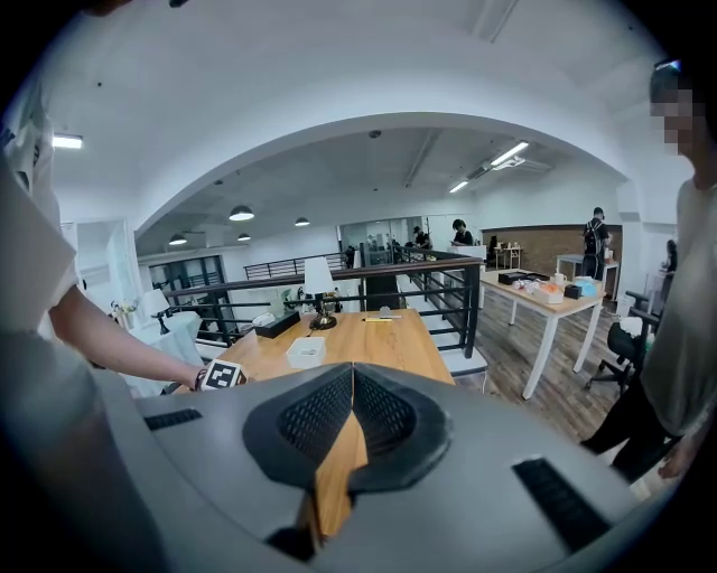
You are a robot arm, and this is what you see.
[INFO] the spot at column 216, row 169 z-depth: 1.17 metres
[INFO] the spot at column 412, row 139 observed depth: 3.02 metres
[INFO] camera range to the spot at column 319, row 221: 5.88 metres
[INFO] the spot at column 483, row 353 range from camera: 1.45 metres
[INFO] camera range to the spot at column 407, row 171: 4.61 metres
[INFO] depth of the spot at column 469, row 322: 1.26 metres
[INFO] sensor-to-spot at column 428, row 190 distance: 5.16 metres
